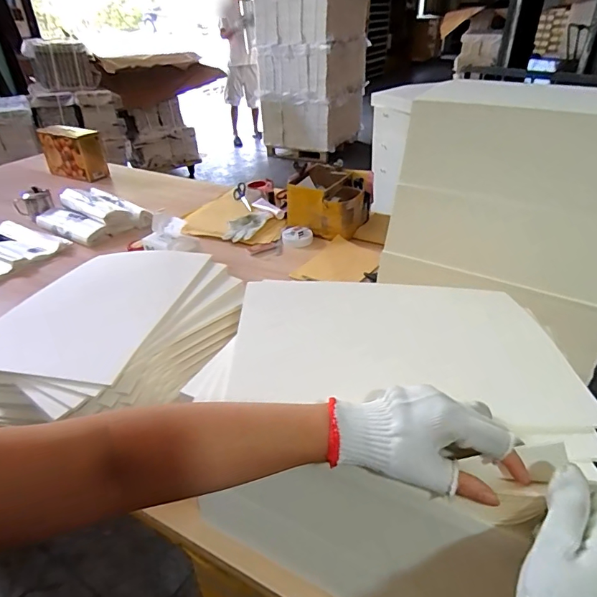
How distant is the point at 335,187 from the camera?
1455mm

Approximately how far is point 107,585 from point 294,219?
4.379ft

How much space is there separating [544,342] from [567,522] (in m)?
0.280

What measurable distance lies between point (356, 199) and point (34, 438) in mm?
1270

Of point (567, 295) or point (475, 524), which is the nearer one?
point (475, 524)

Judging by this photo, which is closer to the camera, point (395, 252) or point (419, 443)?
point (419, 443)

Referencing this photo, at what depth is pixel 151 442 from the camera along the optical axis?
1.148 feet

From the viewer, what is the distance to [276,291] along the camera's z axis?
633 mm

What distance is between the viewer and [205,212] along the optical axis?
1680 mm

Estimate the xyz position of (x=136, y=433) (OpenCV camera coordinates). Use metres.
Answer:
(-0.128, 0.106, 0.347)

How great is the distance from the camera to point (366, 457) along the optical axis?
36.5cm

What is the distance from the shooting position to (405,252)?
811mm

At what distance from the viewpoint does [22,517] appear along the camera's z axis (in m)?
0.306

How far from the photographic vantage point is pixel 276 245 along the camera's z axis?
1.431 meters

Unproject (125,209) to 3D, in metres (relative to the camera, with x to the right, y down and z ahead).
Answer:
(-0.607, -0.313, 1.540)

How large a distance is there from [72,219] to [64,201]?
0.102m

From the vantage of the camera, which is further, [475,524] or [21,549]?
[21,549]

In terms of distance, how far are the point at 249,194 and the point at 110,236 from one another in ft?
1.741

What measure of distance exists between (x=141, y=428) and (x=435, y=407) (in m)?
0.242

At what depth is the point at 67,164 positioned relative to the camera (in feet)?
6.523

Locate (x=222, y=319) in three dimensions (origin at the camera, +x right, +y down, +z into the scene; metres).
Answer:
(-0.136, 0.038, 0.788)

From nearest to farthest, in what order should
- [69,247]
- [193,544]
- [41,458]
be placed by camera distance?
[41,458] < [193,544] < [69,247]

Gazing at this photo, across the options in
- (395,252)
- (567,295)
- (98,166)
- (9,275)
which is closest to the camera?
(567,295)
